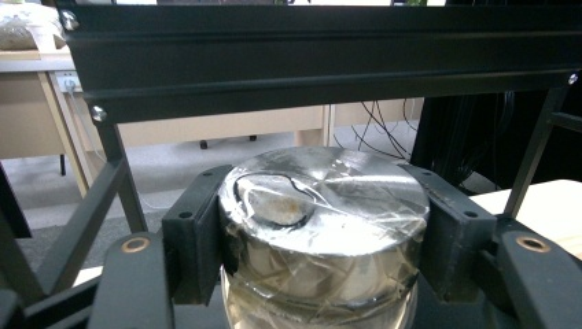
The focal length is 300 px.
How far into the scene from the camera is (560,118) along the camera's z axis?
0.279 metres

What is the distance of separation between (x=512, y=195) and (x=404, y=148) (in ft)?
5.452

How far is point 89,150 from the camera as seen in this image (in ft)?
4.296

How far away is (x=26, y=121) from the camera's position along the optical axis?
1.189 metres

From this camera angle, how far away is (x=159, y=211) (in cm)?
147.6

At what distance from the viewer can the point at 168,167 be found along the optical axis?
1892 millimetres

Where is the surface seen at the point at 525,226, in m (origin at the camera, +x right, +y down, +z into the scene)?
(0.261, 0.069, 0.328)

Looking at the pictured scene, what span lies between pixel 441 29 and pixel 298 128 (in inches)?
52.89

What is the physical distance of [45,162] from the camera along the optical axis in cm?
193.6

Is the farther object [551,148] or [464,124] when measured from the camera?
[464,124]

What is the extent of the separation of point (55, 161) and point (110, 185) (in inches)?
90.36

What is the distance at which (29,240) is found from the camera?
4.075 ft

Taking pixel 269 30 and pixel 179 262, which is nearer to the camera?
pixel 179 262

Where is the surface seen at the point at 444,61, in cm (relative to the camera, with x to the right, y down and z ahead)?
(11.7, -7.9, 22.7)

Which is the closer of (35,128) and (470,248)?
(470,248)

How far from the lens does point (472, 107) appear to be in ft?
4.037

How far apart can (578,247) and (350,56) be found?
33.0cm
